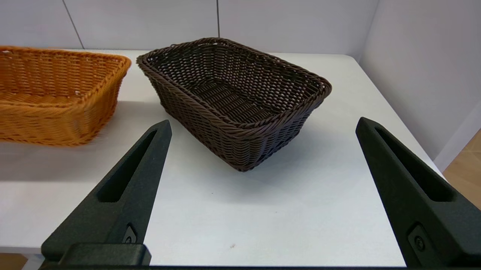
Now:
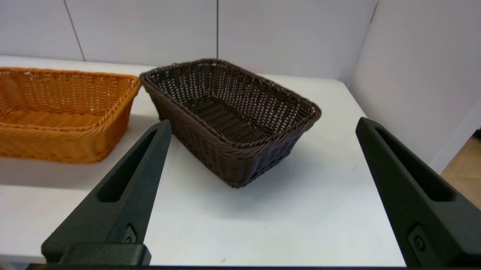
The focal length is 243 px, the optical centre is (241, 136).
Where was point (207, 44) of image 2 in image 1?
[208, 24]
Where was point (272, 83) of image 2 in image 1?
[277, 59]
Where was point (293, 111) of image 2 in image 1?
[300, 88]
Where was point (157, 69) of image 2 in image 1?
[155, 51]
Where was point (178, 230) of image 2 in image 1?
[183, 216]
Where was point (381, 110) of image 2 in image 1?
[395, 85]
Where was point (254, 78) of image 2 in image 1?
[257, 55]
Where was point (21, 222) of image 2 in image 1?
[25, 212]
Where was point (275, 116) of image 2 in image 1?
[281, 95]
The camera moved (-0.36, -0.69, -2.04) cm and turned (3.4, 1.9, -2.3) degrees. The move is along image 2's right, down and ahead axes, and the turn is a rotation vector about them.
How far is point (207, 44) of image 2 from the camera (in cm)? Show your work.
Same point in image 1: (208, 24)
Lens distortion: small
Without the rotation = (208, 24) rotated by (-3.4, -1.9, 2.3) degrees = (205, 39)
Disparity in y = 39 - 44 = -5 px, too small to triangulate
Depth ≈ 69.9 cm
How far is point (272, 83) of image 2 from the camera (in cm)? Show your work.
Same point in image 1: (277, 59)
Lens distortion: small
Without the rotation = (277, 59) rotated by (-3.4, -1.9, 2.3) degrees = (271, 76)
Disparity in y = 76 - 83 = -7 px, too small to triangulate
Depth ≈ 45.3 cm
